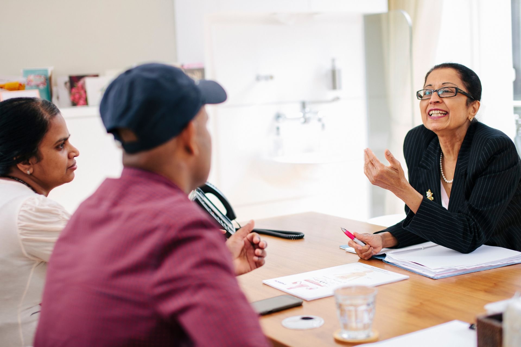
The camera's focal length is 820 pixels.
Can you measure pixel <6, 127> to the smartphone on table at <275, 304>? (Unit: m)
0.75 meters
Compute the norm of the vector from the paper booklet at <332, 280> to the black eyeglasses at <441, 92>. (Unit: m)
0.72 meters
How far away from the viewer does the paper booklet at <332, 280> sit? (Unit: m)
1.80 meters
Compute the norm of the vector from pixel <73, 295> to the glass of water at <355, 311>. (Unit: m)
0.52 meters
